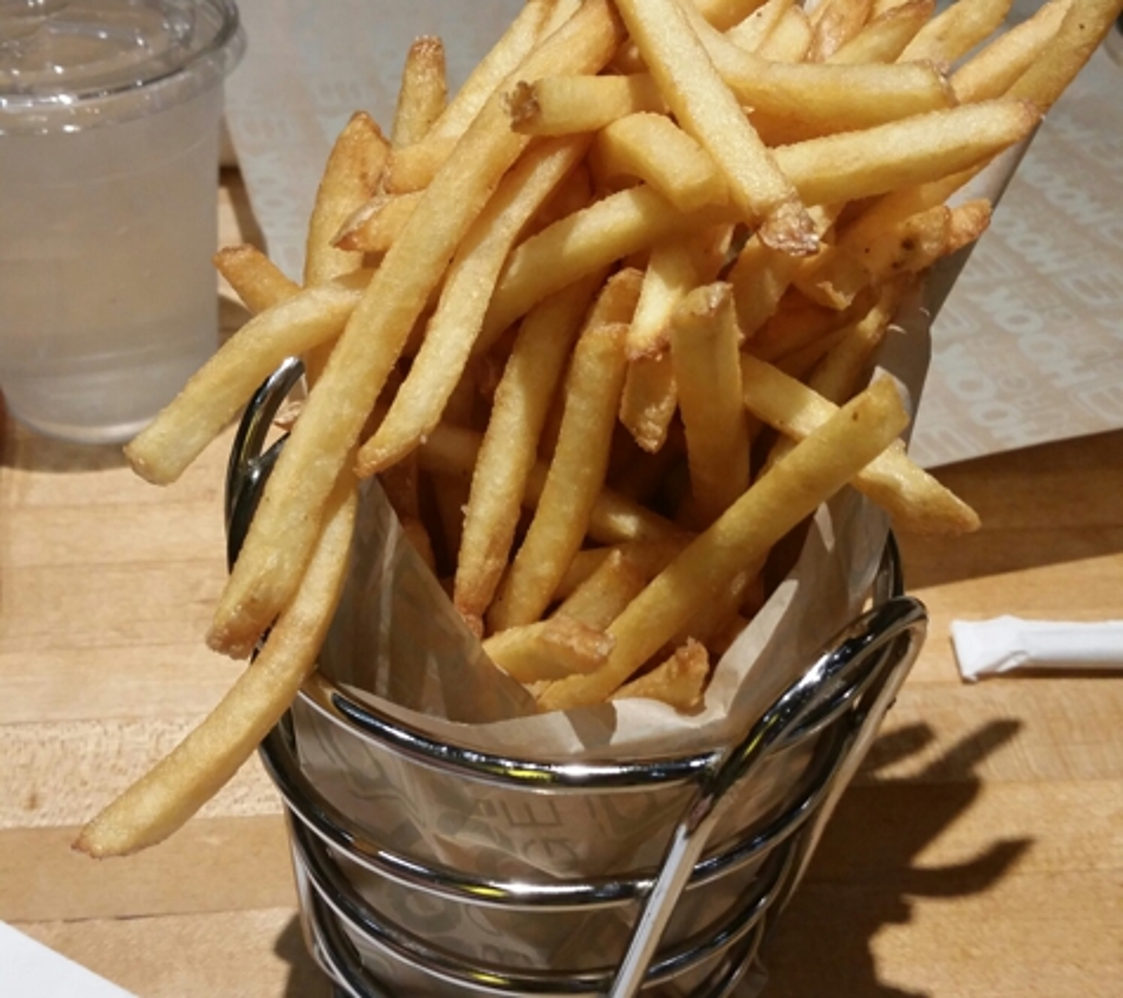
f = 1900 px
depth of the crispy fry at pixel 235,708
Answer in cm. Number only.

29

